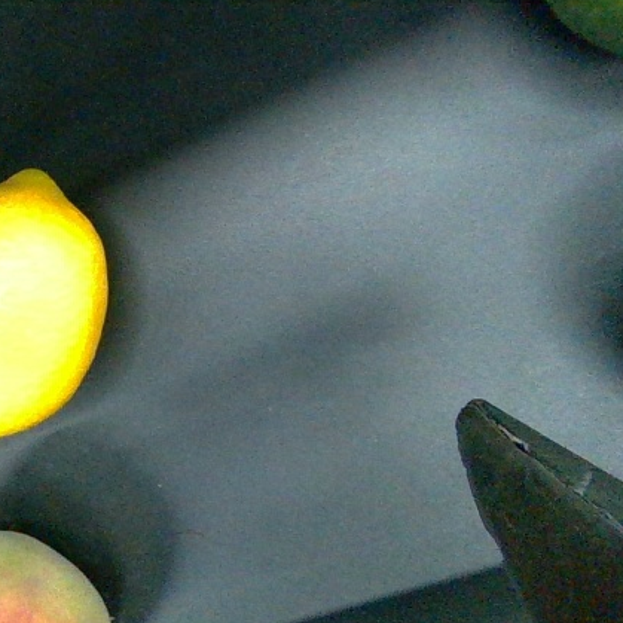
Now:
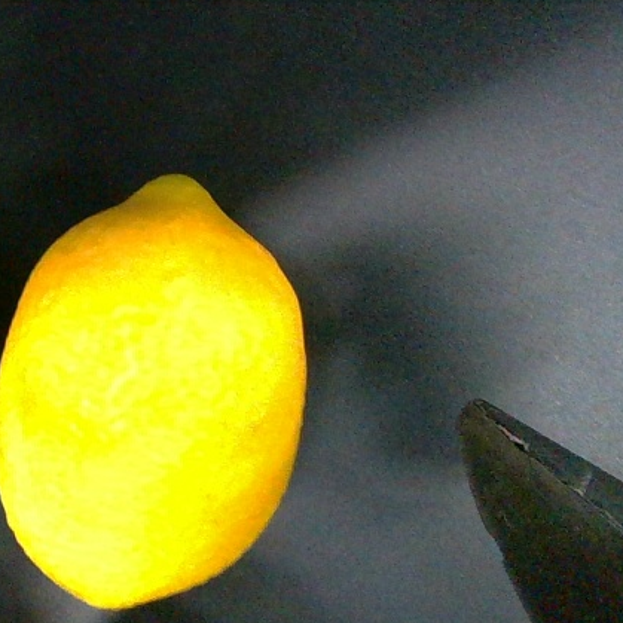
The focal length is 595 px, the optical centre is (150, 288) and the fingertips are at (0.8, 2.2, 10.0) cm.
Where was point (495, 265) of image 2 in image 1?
[225, 241]
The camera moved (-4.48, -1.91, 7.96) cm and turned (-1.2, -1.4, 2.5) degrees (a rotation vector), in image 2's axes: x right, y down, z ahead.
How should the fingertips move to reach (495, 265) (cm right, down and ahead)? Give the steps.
In image 1: (225, 241)
Lens distortion: small
Corrected for the turn = (225, 241) rotated by (1.2, 1.4, -2.5) degrees = (238, 225)
Parallax in x = 238 - 495 = -257 px
Pixels from centre = 238 - 150 = 88 px
Depth = (focal length * move right - pixels from centre * move ahead) / parallax = (595 * (-4.48) - 88 * 7.96) / (-257) = (-2665.6 - 700.48) / (-257) = -3366.08 / (-257) = 13.1 cm
Right of the camera = (x - centre x) * depth / focal length = (495 - 150) * 13.1 / 595 = 7.6 cm
Down from the camera = (y - centre y) * depth / focal length = (265 - 288) * 13.1 / 595 = -0.5 cm
From the fingertips = (right, down, depth) - fingertips = (7.6, -0.5, 13.1) - (0.8, 2.2, 10.0) = (6.8, -2.7, 3.1) cm
Between the fingers? no
